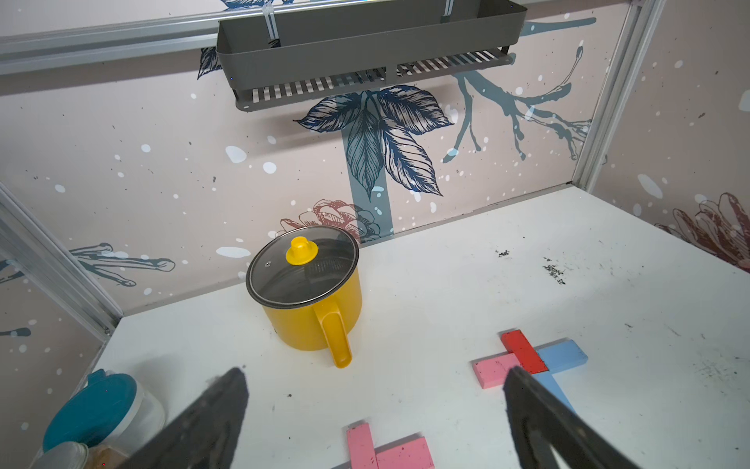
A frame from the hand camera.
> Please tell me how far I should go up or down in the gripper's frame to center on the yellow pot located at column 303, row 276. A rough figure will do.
138 millimetres down
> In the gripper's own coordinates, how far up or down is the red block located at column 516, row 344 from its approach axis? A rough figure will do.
225 millimetres down
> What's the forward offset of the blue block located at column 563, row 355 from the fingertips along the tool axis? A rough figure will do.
189 millimetres
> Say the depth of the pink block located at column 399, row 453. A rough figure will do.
300 millimetres
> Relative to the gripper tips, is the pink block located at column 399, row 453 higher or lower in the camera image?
Lower
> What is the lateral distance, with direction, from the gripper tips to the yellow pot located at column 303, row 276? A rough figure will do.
100 millimetres left
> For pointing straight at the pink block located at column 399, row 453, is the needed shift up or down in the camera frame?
Down
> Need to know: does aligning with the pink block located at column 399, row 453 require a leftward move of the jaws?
Nope
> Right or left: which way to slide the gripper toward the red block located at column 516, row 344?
Right
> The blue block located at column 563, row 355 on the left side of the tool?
Nope
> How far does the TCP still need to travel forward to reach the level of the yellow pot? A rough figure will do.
245 millimetres
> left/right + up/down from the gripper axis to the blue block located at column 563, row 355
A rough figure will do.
265 millimetres right; 224 millimetres down
